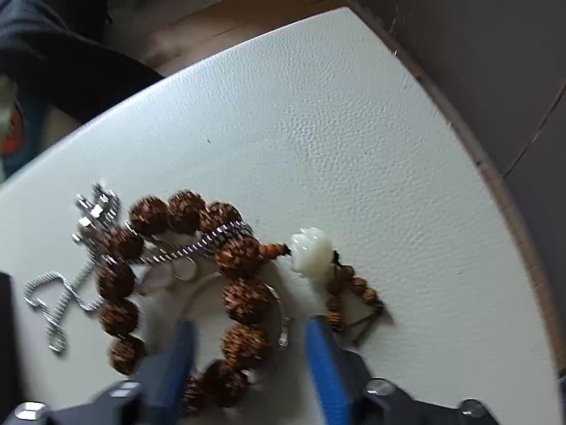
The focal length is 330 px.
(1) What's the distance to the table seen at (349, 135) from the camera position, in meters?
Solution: It's 0.139 meters away.
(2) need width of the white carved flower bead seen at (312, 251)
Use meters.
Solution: It's about 0.016 meters across.
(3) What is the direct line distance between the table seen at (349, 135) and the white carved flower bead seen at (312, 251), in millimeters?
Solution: Straight line: 62 millimeters.
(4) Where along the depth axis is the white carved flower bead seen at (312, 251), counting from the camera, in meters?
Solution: 0.115 meters or so.
